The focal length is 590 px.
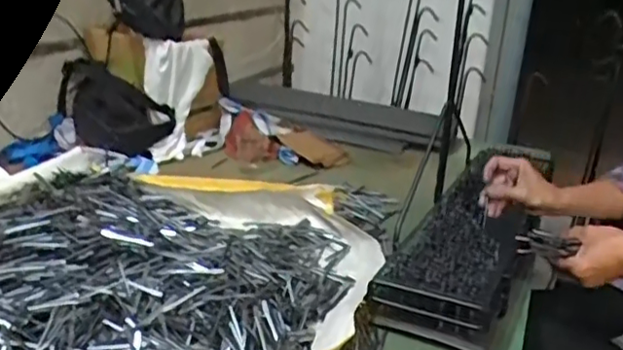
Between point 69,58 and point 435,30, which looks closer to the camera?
point 69,58

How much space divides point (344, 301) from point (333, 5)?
1.596m

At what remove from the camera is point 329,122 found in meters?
1.540

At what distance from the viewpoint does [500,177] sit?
34.45 inches

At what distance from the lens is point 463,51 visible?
1967 mm

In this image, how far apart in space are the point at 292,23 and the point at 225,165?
1.128 metres

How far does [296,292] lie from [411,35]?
1571 millimetres

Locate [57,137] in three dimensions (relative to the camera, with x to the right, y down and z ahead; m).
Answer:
(-0.554, -0.082, 1.287)

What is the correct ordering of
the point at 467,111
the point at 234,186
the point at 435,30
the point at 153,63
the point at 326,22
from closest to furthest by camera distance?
the point at 234,186
the point at 153,63
the point at 435,30
the point at 326,22
the point at 467,111

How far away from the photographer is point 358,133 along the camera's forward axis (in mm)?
1501

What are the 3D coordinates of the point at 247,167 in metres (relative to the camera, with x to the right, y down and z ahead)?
(-0.143, -0.016, 1.321)

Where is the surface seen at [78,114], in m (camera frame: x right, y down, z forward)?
(-0.529, -0.138, 1.338)

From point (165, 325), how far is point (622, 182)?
72.3 centimetres

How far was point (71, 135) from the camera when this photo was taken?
51.21 inches

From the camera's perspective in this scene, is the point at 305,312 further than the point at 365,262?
No

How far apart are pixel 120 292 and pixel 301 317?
0.735 ft

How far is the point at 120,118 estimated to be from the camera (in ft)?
4.405

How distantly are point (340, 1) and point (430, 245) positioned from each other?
1540mm

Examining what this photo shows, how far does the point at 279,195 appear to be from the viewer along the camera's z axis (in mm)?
1025

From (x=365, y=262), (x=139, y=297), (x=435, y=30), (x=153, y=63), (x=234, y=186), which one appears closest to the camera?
(x=139, y=297)

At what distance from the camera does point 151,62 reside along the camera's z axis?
4.244ft

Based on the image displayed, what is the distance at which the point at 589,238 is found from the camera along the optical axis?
29.32 inches

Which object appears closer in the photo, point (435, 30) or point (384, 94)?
point (435, 30)
